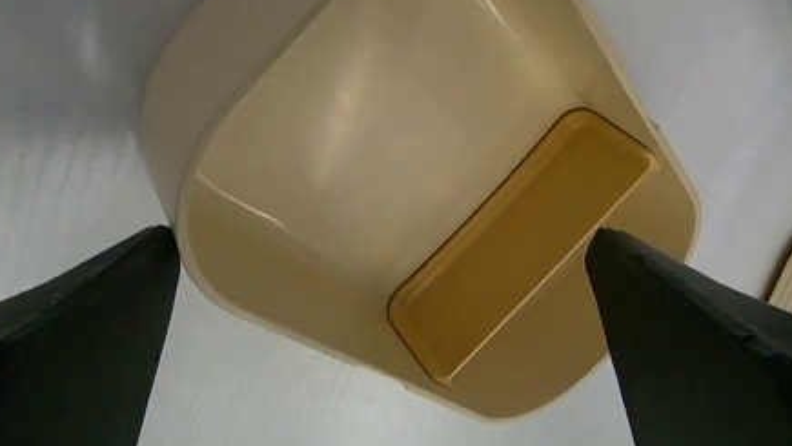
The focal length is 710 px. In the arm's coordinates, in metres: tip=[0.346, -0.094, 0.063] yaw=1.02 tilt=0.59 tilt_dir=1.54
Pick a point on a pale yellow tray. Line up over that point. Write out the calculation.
Pale yellow tray: pixel (379, 64)
Where the gripper would land: (289, 130)
Offset right in the image ~ 0.027 m
Offset up in the image ~ 0.013 m
Image right, in the arm's axes = (cos(yaw), sin(yaw)) = (cos(1.02), sin(1.02)) = (0.523, 0.852)
Image up, in the arm's axes = (-sin(yaw), cos(yaw)) = (-0.852, 0.523)
Move = offset right * image right + offset up * image up = 0.027 * (0.523, 0.852) + 0.013 * (-0.852, 0.523) = (0.003, 0.030) m
Target = tip + move = (0.346, -0.094) + (0.003, 0.030) = (0.349, -0.064) m
Length of the move = sqrt(0.003**2 + 0.030**2) = 0.030 m
Lined up before moving (within 0.02 m)? 0.030 >= 0.02, so no
